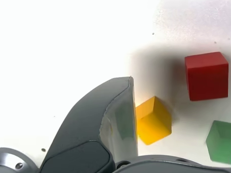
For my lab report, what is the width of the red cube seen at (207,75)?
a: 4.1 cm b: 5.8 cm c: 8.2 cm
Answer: a
